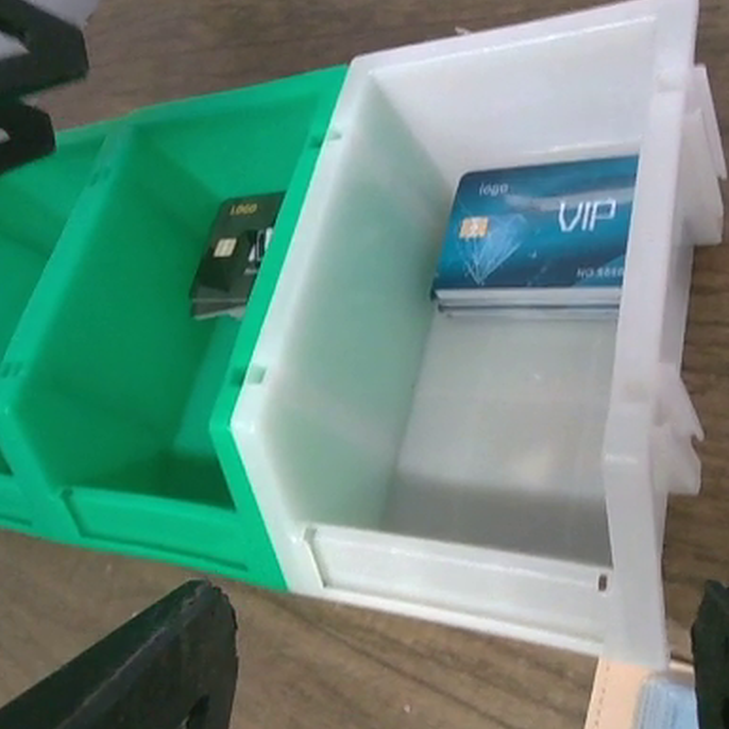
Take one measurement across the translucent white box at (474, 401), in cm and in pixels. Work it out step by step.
Real span ≈ 18.4 cm
Opposite edges: (434, 619), (546, 19)
Span in pixels = √((546 − 434)² + (619 − 19)²) = 610 px
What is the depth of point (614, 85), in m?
0.234
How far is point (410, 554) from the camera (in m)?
0.210
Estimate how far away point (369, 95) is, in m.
0.255
